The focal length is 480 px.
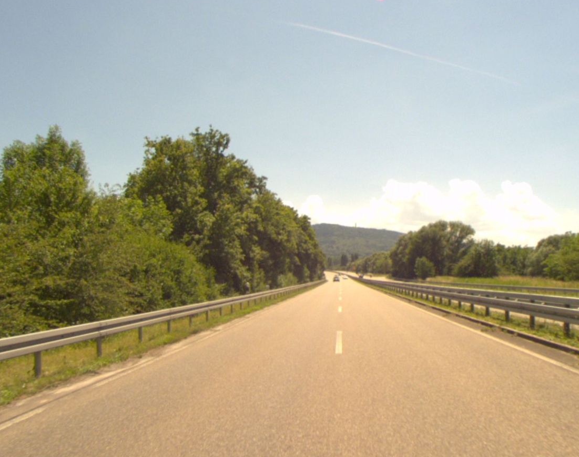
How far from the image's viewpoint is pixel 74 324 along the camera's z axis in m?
13.1

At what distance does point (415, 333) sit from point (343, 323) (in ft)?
13.2

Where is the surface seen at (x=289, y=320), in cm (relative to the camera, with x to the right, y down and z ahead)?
(5, 362, 1844)

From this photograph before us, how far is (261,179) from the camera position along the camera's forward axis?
145 ft

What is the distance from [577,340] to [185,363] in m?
8.60

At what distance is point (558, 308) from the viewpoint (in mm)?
11451

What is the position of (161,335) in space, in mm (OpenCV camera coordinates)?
(-3653, 3137, 13839)

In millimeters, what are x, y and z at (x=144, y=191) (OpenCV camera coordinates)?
(-9782, -2332, 34052)

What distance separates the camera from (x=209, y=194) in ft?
117

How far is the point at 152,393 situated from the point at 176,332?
24.8 ft

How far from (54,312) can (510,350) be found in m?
10.9

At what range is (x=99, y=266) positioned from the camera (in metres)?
15.3

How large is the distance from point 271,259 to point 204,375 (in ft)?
130

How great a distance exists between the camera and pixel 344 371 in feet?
26.9

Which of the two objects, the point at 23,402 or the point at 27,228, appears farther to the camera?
the point at 27,228

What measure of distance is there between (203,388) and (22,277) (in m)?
6.54

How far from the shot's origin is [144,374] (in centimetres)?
863

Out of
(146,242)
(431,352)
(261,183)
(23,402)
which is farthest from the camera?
(261,183)

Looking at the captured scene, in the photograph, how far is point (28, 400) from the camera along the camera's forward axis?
677cm

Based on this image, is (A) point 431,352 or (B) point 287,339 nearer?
(A) point 431,352

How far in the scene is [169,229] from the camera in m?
26.8

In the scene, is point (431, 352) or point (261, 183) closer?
point (431, 352)

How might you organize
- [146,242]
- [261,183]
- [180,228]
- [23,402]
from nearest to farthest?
[23,402]
[146,242]
[180,228]
[261,183]
